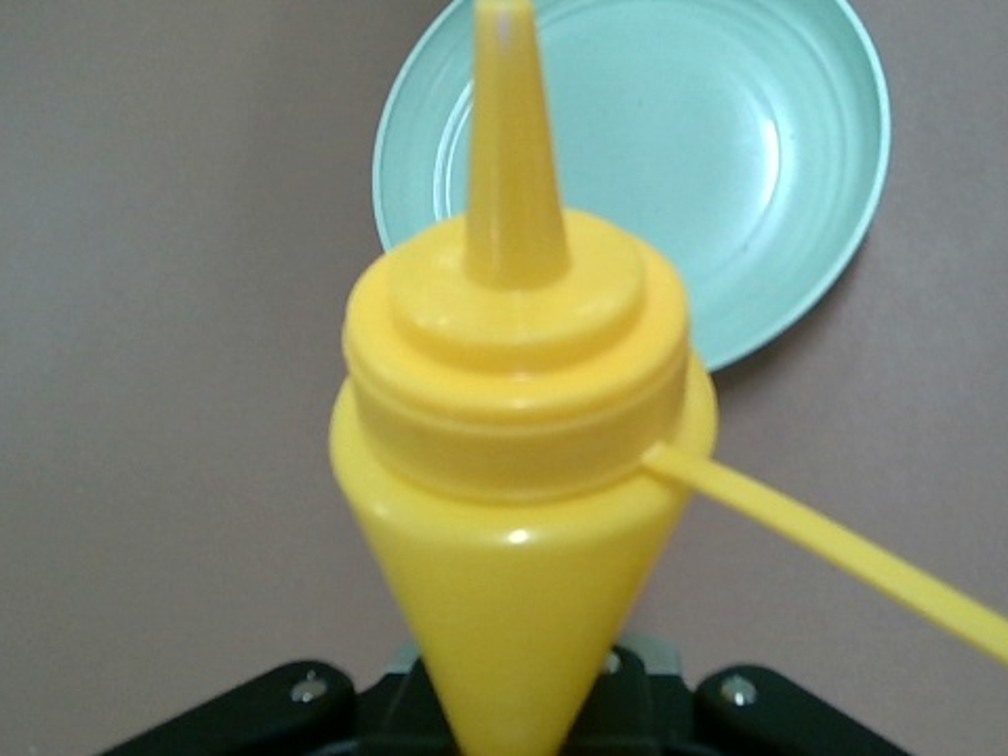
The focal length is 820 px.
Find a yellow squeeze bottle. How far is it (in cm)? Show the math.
Position in the image: (520, 356)
Edge pixels: (343, 331), (641, 459)
Size in the image = sqrt((641 - 343)**2 + (459 - 331)**2) = 324 px
Physical size ~ 3.5 cm
Depth = focal length * physical size / size in the image = 820 * 3.5 / 324 = 8.9 cm
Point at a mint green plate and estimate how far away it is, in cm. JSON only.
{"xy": [716, 89], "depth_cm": 32.9}
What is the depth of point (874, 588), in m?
0.267
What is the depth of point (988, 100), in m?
0.310
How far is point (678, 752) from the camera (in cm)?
10.5
